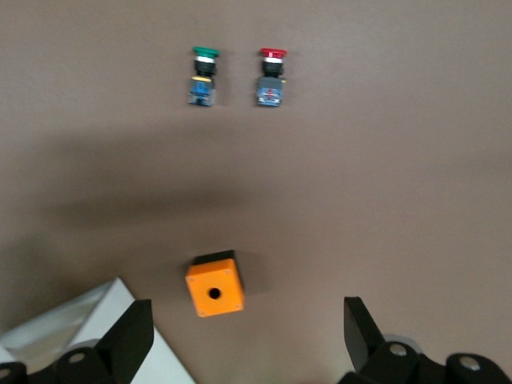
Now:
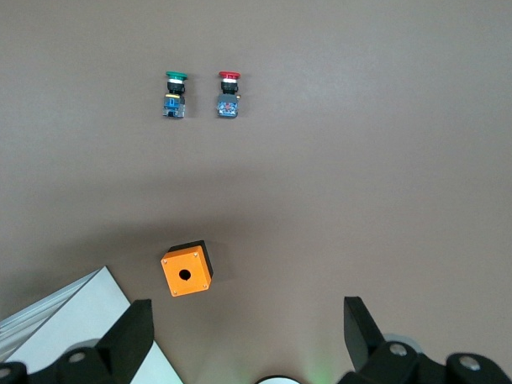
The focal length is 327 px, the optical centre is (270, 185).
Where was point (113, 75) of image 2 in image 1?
[124, 49]
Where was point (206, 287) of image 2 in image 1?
[239, 307]
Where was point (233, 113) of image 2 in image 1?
[276, 101]
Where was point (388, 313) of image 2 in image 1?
[439, 331]
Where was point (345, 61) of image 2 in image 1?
[418, 37]
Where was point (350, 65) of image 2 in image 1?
[424, 43]
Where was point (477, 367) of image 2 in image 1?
on the gripper
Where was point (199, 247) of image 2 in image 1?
[231, 261]
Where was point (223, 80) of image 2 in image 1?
[265, 59]
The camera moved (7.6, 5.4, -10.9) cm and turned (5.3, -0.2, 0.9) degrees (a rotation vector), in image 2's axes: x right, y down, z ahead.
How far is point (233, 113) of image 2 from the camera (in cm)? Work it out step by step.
Match in image 1: (276, 101)
Lens distortion: small
Without the rotation = (276, 101) rotated by (-5.3, 0.2, -0.9) degrees = (276, 132)
Disparity in x = 276 − 233 = 43 px
Pixels from centre = 276 − 270 = 6 px
Depth = (focal length × move right − pixels from centre × move ahead) / disparity = (327 × 7.6 − 6 × (-10.9)) / 43 = (2485.2 − (-65.4)) / 43 = 2550.6 / 43 = 59.3 cm
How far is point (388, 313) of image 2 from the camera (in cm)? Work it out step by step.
Match in image 1: (439, 331)
Lens distortion: small
Without the rotation = (439, 331) rotated by (-5.3, 0.2, -0.9) degrees = (451, 366)
Disparity in x = 451 − 388 = 63 px
Pixels from centre = 451 − 270 = 181 px
Depth = (focal length × move right − pixels from centre × move ahead) / disparity = (327 × 7.6 − 181 × (-10.9)) / 63 = (2485.2 − (-1972.9)) / 63 = 4458.1 / 63 = 70.8 cm
